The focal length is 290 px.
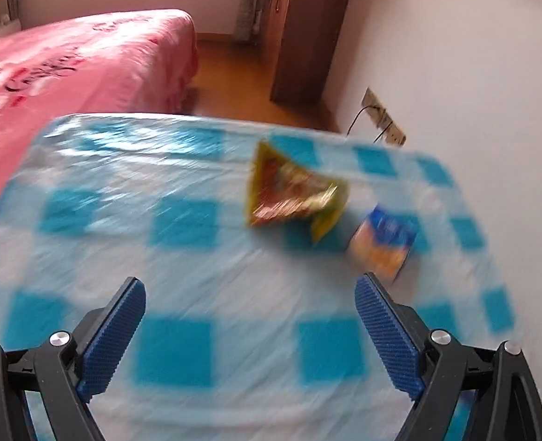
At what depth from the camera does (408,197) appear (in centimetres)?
32.4

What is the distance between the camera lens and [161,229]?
0.227 m

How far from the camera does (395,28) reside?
0.812 metres

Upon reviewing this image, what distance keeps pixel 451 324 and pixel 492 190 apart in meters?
0.486

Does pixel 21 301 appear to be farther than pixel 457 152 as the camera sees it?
No

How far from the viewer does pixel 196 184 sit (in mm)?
266

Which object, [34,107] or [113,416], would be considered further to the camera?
[34,107]

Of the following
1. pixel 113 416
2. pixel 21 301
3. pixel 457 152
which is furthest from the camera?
pixel 457 152

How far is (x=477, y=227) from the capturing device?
1.063 ft

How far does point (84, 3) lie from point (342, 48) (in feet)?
7.419

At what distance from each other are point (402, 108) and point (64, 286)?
102.3 cm

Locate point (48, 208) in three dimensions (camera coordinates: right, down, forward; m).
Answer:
(-0.208, -0.007, 0.207)

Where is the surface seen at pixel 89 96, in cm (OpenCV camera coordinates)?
(-40.0, -27.2, 49.2)

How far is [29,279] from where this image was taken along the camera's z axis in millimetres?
165

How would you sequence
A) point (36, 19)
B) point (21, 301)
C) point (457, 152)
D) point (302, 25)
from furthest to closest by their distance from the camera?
point (36, 19)
point (302, 25)
point (457, 152)
point (21, 301)

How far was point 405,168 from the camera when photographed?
0.362 metres

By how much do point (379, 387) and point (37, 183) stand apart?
364 mm

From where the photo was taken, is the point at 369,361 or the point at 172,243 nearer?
the point at 369,361

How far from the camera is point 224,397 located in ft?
0.525

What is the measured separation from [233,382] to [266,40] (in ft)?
6.398

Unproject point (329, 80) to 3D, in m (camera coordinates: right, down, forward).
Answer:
(0.348, -0.789, 1.459)

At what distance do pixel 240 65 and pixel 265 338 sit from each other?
207.8cm

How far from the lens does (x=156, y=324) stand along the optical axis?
180 millimetres
